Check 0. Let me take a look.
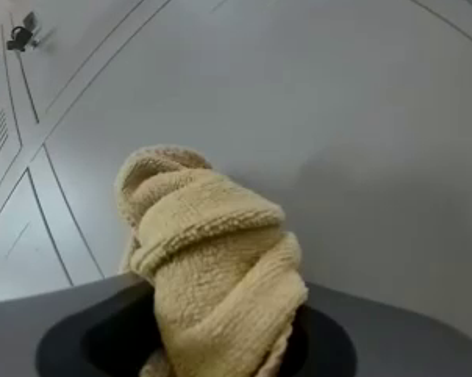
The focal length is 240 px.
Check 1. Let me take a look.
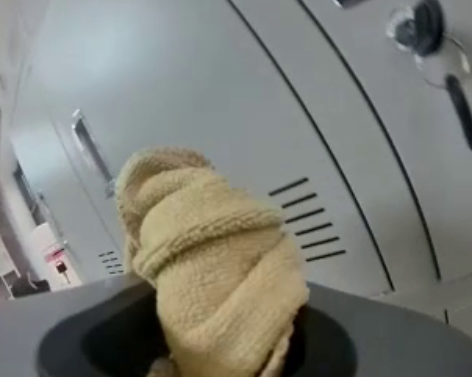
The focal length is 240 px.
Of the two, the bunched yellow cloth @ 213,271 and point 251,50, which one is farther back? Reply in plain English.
Point 251,50 is the more distant one.
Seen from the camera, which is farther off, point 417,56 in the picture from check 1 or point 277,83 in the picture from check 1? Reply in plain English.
Point 277,83 in the picture from check 1 is the farther one.
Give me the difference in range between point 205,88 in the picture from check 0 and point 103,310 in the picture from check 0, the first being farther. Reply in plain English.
2.7 inches, approximately.
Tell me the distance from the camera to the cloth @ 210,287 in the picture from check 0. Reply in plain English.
Roughly 3.0 inches.
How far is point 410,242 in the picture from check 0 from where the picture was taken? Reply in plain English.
Somewhere near 3.9 inches.
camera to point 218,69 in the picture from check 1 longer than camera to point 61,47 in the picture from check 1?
No
